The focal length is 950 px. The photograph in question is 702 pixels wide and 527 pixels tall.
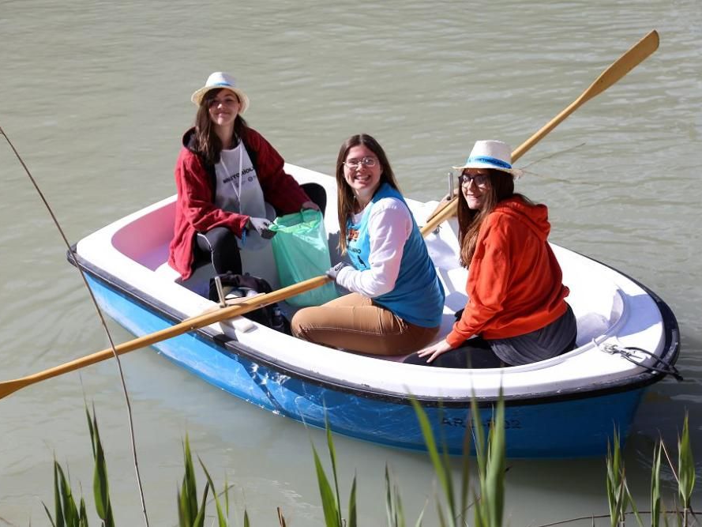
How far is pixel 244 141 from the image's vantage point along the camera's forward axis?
4743 millimetres

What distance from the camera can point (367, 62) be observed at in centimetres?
899

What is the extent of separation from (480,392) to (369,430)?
639 millimetres

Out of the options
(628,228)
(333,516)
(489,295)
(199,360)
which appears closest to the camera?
(333,516)

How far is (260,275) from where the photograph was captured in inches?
193

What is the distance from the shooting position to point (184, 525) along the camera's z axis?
196 cm

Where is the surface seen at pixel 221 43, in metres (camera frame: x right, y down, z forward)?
(-1.37, -2.34, 10.01)

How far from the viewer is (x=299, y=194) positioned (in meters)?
4.93

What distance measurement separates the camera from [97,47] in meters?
10.1

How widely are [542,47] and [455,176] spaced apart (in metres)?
2.90

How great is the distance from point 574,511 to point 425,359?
0.79 m

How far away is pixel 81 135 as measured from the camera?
25.6 feet

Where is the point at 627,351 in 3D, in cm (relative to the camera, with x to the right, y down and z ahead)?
(101, 32, 346)

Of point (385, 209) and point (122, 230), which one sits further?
point (122, 230)

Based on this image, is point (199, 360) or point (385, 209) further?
point (199, 360)

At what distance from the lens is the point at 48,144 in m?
7.66

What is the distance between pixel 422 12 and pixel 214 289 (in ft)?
22.3

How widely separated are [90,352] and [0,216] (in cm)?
203

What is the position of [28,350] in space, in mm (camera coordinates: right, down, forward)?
(-1692, 456, 4943)

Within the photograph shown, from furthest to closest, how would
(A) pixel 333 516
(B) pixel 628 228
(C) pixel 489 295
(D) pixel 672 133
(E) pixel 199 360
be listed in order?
(D) pixel 672 133, (B) pixel 628 228, (E) pixel 199 360, (C) pixel 489 295, (A) pixel 333 516

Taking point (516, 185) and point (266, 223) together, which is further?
point (516, 185)

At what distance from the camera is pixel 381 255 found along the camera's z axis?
12.1 ft

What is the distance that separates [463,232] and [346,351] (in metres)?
0.86
